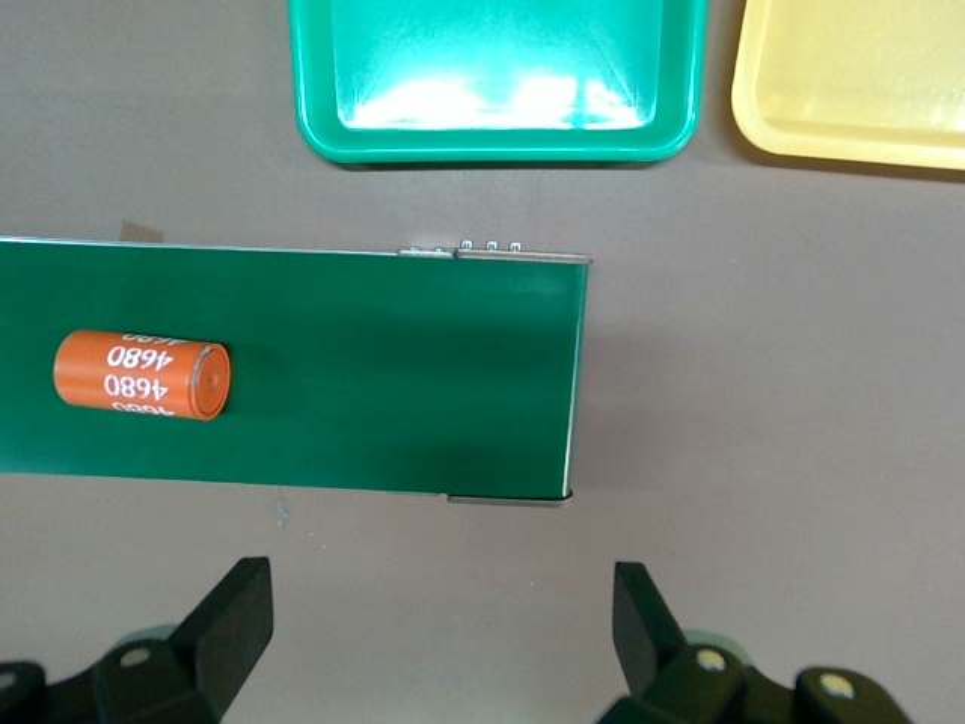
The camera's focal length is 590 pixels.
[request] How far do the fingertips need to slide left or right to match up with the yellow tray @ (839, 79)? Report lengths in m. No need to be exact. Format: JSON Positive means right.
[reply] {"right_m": 0.24}
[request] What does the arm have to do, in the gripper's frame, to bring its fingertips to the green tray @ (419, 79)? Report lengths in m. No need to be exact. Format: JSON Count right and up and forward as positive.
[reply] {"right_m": -0.03, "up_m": 0.22, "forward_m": 0.24}
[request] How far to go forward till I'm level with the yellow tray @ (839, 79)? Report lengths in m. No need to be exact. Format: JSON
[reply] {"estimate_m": 0.23}
